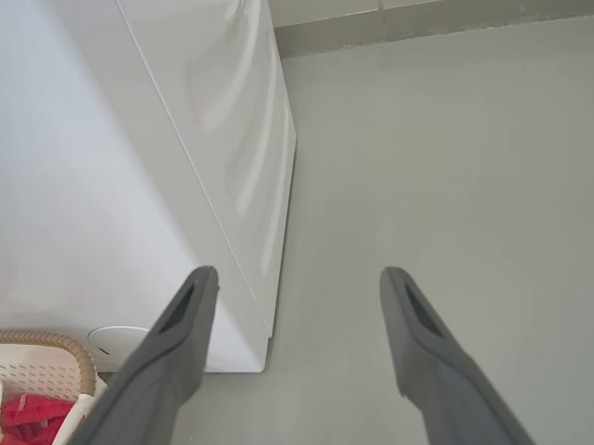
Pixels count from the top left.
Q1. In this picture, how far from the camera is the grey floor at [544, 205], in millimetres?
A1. 560

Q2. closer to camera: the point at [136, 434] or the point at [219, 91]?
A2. point at [136, 434]

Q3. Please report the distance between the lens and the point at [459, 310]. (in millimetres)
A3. 475

